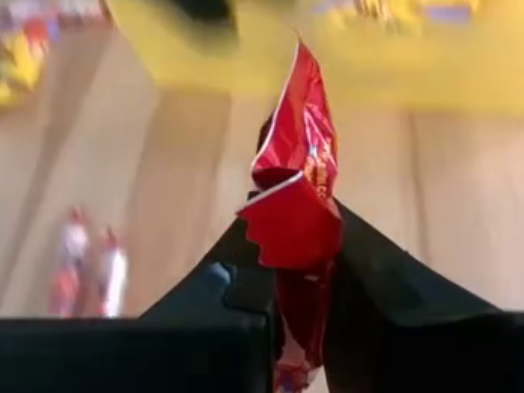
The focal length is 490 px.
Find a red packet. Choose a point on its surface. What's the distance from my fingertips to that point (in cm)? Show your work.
Where the fingertips would meet: at (300, 219), depth ≈ 10.9 cm
Red packet: at (291, 214), depth ≈ 8.2 cm
Ahead = object depth - fingertip depth = 8.2 - 10.9 = -2.7 cm
Right of the fingertips ≈ -0.4 cm
Down from the fingertips ≈ -0.5 cm
Distance = √(ahead² + right² + down²) = √((-2.7)² + (-0.4)² + (-0.5)²) = 2.8 cm
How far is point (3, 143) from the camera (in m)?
0.271
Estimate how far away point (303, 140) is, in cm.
9.4
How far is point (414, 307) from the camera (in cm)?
6.1
